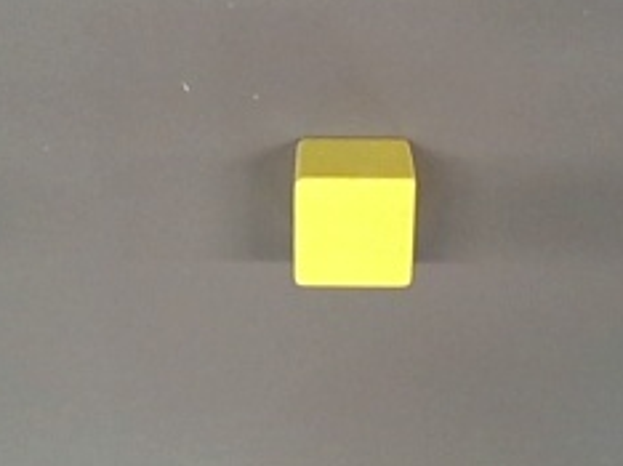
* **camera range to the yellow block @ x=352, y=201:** 0.42 meters
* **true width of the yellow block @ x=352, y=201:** 0.05 meters
